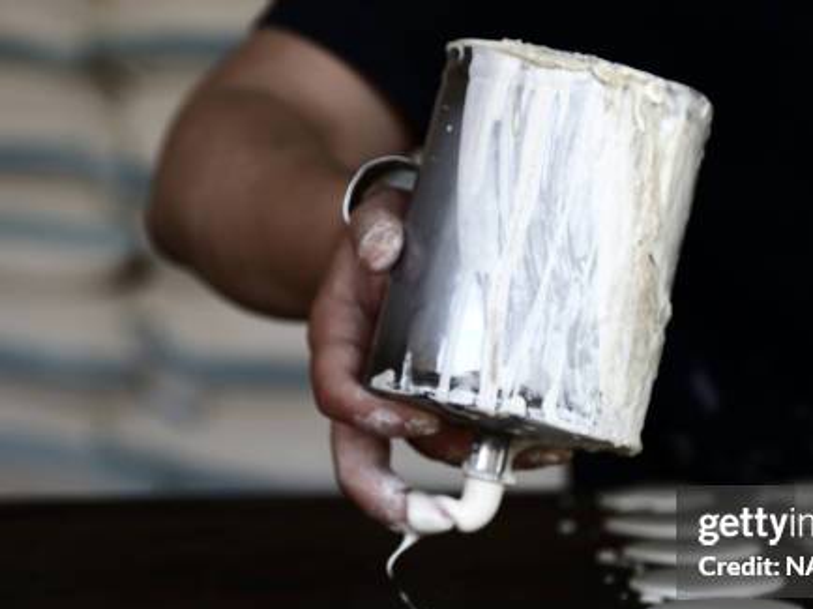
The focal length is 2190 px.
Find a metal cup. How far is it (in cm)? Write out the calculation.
Position in the image: (540, 246)
Edge pixels: (499, 433), (581, 59)
Apparent size = sqrt((581 - 499)^2 + (433 - 59)^2) = 383 px
Actual size ≈ 13.8 cm
Distance = focal length * actual size / apparent size = 2190 * 13.8 / 383 = 78.9 cm
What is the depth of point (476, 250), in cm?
79.2
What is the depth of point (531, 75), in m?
0.79
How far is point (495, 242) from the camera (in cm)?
78.9
